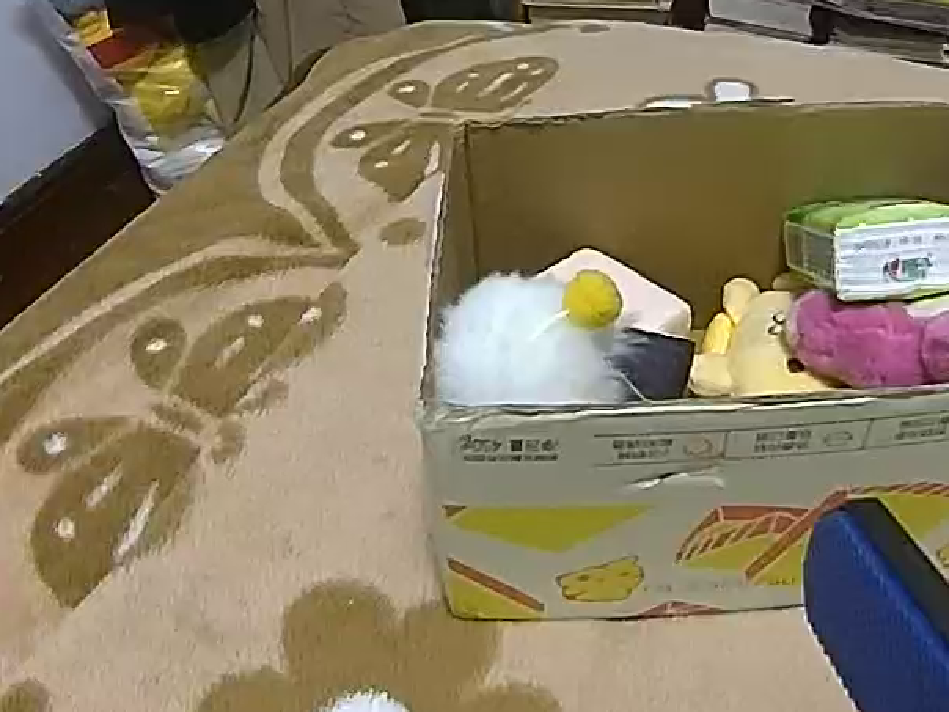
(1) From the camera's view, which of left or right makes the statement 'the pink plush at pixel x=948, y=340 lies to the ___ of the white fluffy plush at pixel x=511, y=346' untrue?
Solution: left
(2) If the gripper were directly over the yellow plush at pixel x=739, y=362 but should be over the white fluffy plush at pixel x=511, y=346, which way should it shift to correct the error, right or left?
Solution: left
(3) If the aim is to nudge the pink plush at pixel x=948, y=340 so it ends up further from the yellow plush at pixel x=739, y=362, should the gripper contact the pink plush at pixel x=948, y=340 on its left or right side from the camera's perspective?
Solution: left
